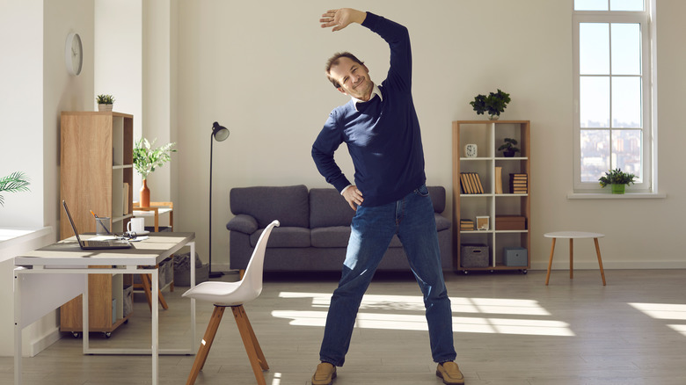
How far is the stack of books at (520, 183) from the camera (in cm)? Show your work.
Edges: (518, 173), (518, 194)
Real span ≈ 21.4 cm
Apparent span = 194 − 173 = 21 px
Focal length ≈ 640 px
Distance = focal length × real span / apparent span = 640 × 21.4 / 21 = 652.2 cm
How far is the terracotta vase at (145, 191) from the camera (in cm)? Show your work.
Edges: (144, 179), (144, 208)
Real span ≈ 24.7 cm
Apparent span = 208 − 179 = 29 px
Distance = focal length × real span / apparent span = 640 × 24.7 / 29 = 545.1 cm
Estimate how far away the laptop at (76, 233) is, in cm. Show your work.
Edges: (61, 202), (132, 247)
Real span ≈ 40.7 cm
Apparent span = √((132 − 61)² + (247 − 202)²) = 84 px
Distance = focal length × real span / apparent span = 640 × 40.7 / 84 = 310.1 cm
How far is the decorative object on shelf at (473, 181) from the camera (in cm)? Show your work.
Edges: (459, 183), (481, 183)
Real span ≈ 22.7 cm
Apparent span = 481 − 459 = 22 px
Distance = focal length × real span / apparent span = 640 × 22.7 / 22 = 660.4 cm
